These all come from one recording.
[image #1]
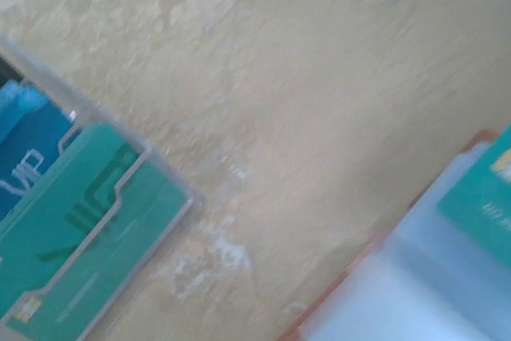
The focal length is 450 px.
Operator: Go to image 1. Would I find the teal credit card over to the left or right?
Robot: left
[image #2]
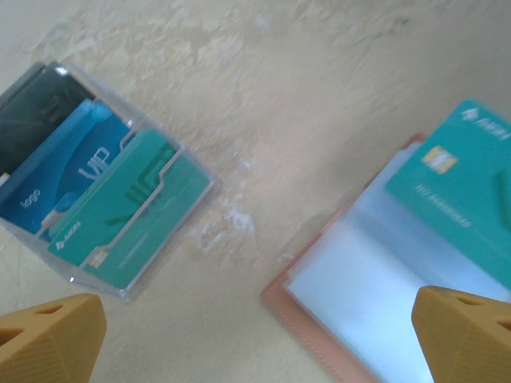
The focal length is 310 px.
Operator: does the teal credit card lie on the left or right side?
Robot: left
